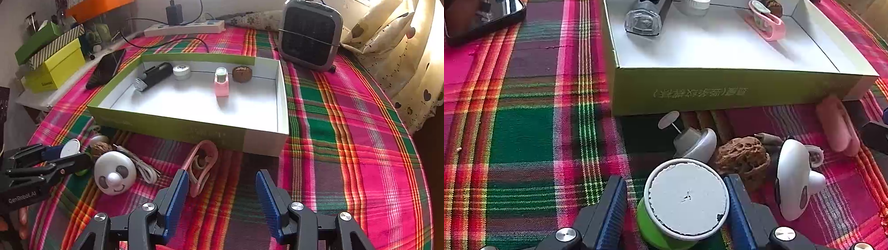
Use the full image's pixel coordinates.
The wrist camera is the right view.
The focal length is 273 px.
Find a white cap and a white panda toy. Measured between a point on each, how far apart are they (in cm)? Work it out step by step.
White cap: at (695, 2), depth ≈ 23.3 cm
White panda toy: at (793, 179), depth ≈ 12.2 cm
Gap in the image plane ≈ 13.9 cm
Depth gap = 23.3 - 12.2 = 11.1 cm
Straight-line distance = sqrt(gap in the image plane^2 + depth gap^2) = sqrt(13.9^2 + 11.1^2) = 17.8 cm
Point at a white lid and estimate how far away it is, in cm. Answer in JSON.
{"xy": [686, 203], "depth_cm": 9.9}
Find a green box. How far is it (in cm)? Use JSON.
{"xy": [730, 88], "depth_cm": 15.9}
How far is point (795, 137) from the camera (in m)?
0.179
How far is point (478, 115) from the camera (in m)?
0.134
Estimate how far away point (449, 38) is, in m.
0.155
